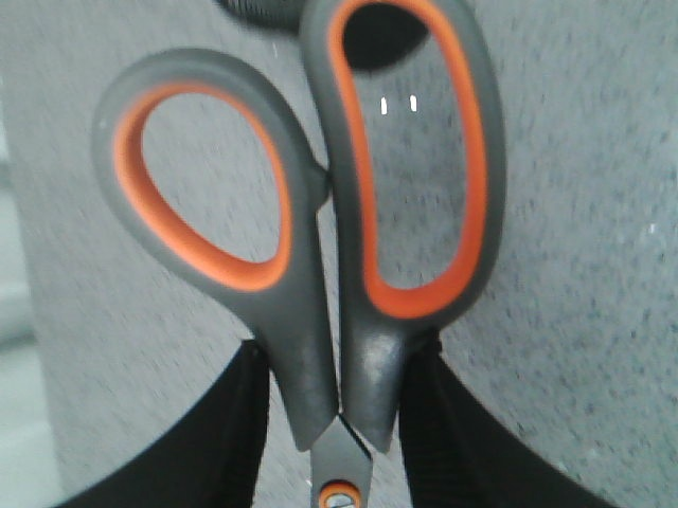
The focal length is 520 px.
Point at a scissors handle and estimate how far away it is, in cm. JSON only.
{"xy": [277, 295], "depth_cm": 11.0}
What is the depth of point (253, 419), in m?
0.091
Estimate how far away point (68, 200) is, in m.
0.427
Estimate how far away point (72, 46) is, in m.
0.412
